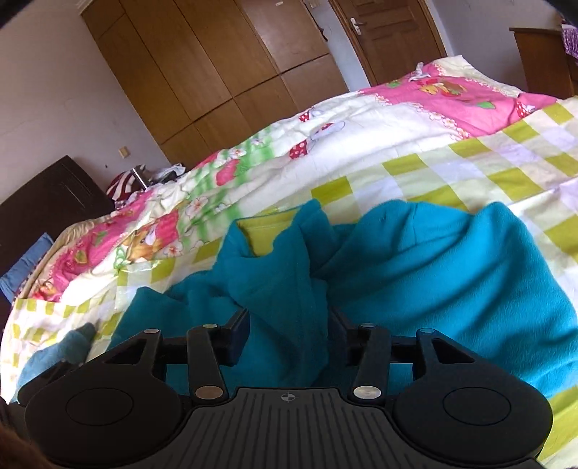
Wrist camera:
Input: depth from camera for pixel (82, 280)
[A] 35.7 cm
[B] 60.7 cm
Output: B
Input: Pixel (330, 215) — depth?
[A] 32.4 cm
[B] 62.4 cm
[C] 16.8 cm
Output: A
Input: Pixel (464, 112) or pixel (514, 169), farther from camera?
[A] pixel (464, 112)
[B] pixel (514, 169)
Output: A
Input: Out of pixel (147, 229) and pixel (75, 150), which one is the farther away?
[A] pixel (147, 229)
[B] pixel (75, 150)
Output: B
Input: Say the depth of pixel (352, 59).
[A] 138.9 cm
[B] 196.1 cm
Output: B
